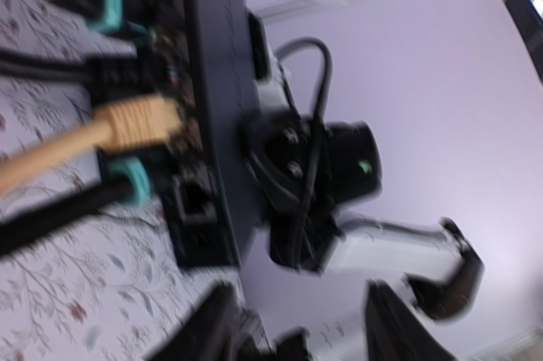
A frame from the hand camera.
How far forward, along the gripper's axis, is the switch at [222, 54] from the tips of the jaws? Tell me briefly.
6.7 centimeters more.

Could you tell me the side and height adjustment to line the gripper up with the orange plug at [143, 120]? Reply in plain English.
4.2 centimeters left and 5.6 centimeters up to line up with the orange plug at [143, 120].

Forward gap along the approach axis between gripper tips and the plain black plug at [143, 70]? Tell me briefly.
Estimated 1.7 centimeters.

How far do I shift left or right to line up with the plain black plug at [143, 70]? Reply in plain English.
4.3 centimeters left to line up with the plain black plug at [143, 70].

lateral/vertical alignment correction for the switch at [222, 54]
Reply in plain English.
3.3 centimeters left and 6.2 centimeters up to line up with the switch at [222, 54].

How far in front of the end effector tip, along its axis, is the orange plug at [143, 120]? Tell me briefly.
Approx. 1.0 centimeters.

